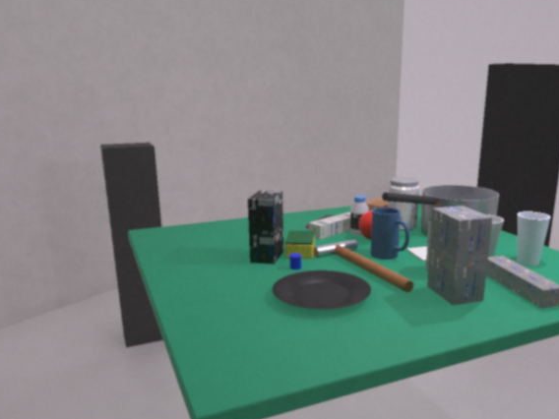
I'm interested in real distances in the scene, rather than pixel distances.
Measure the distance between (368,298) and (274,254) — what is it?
0.27 m

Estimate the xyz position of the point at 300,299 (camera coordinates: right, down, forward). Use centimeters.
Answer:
(4.0, 17.1, 94.6)

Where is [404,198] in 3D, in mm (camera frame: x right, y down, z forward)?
(308, -28, 1217)

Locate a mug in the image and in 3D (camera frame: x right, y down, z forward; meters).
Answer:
[387,233], at (0.249, 0.056, 1.143)

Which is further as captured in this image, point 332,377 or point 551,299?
point 551,299

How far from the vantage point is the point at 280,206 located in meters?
1.18

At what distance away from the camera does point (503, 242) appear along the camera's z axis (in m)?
1.26

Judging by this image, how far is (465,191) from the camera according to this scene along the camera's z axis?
1412 millimetres

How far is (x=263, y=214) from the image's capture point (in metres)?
1.12

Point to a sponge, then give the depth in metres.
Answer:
(300, 243), 1.168 metres

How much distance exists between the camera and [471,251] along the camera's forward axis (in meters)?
0.89

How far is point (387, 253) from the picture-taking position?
115.4 centimetres

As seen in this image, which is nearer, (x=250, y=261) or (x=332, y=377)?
(x=332, y=377)

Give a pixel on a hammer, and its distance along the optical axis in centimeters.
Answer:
(363, 263), 108.4 centimeters

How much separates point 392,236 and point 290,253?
0.24 m

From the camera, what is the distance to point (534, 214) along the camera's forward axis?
1.12 m

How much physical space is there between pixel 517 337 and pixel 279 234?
0.57 metres

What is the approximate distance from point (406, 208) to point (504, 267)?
15.88 inches

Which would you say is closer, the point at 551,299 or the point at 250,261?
the point at 551,299

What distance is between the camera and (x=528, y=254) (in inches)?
42.95

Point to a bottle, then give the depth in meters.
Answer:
(357, 213), 1.337 meters
